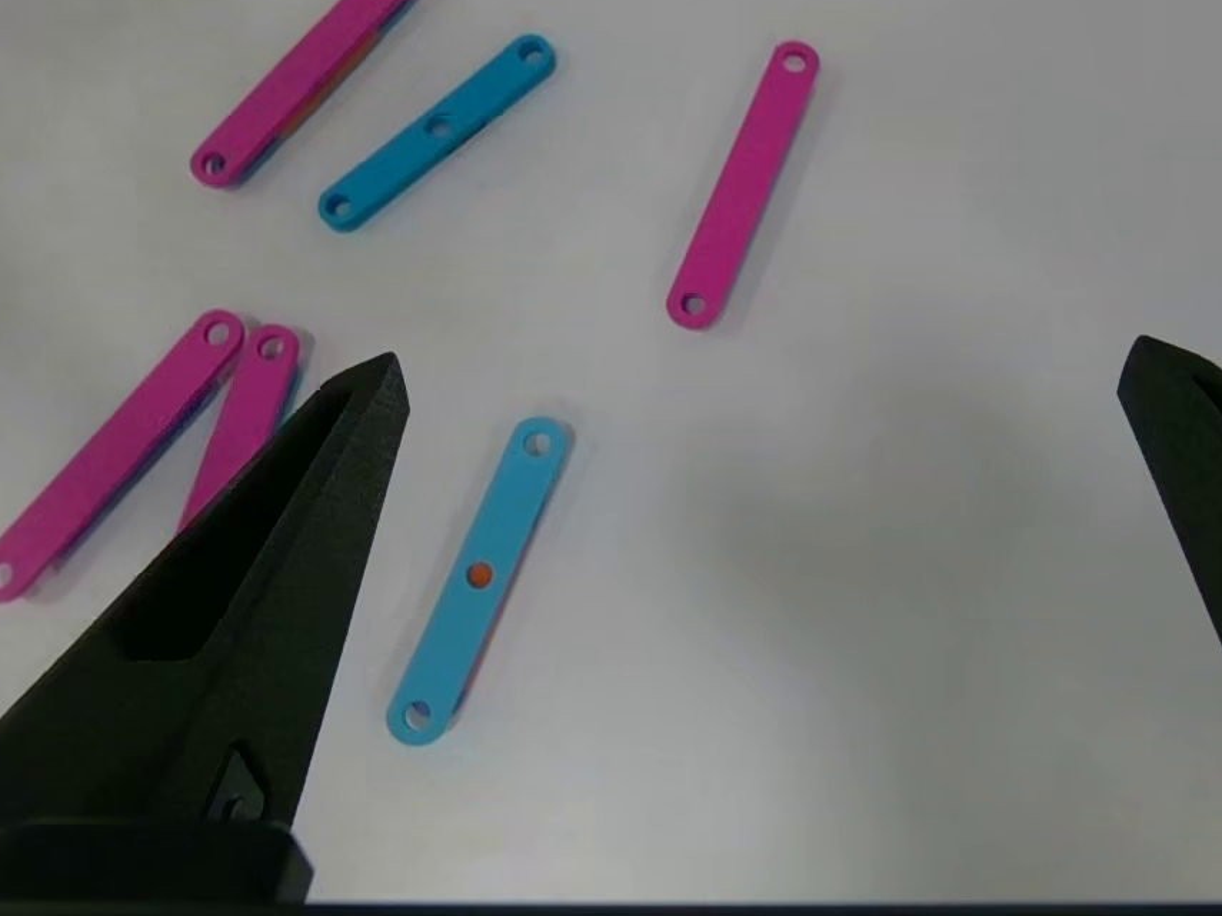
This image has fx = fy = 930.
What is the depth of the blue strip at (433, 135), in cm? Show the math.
Physical size ≈ 11.9 cm
Edges: (324, 222), (549, 44)
Size in pixels = √((549 - 324)² + (222 - 44)²) = 287 px
Depth = focal length × physical size / size in pixels = 930 × 11.9 / 287 = 38.6 cm
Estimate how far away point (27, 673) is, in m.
0.33
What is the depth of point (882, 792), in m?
0.31
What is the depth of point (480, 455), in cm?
34.6
